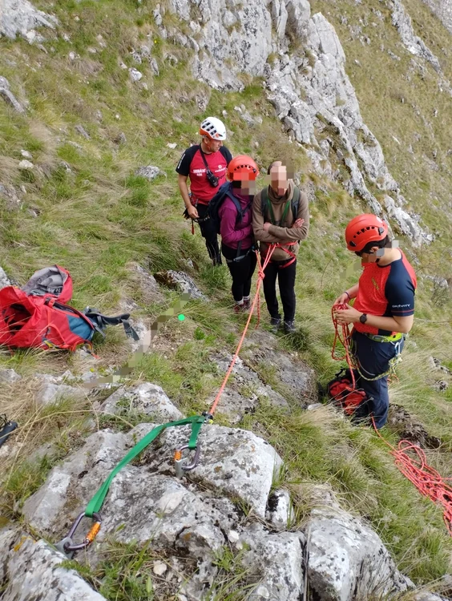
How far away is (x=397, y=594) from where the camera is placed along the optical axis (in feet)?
5.88

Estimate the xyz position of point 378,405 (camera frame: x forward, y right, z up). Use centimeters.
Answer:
(368, 146, -100)

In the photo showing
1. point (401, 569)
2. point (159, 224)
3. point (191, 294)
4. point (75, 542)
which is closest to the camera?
point (75, 542)

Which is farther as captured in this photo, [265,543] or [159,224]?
[159,224]

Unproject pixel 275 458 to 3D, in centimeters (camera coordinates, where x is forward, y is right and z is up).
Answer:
(214, 27, -88)

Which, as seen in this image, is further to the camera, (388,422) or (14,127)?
(14,127)

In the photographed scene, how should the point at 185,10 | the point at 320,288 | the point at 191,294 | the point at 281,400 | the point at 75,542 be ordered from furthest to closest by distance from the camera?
1. the point at 185,10
2. the point at 320,288
3. the point at 191,294
4. the point at 281,400
5. the point at 75,542

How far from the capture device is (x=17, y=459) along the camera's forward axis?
215cm

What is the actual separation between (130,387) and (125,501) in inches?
39.3

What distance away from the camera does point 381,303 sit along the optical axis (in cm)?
311

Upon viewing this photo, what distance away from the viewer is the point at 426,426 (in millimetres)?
4258

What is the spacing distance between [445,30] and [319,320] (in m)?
43.8

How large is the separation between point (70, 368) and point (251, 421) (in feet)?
5.14

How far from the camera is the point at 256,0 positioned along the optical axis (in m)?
14.7

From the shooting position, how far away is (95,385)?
287 cm

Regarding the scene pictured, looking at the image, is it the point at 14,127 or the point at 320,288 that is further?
the point at 320,288

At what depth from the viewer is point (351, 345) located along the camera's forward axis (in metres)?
3.83

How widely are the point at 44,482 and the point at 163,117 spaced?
36.7 feet

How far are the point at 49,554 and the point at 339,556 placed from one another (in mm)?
1218

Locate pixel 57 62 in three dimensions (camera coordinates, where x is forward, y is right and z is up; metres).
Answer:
(9.28, -4.07, 5.73)

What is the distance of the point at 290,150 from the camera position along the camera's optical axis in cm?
1377

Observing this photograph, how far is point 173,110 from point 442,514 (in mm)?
11893

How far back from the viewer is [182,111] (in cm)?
1193
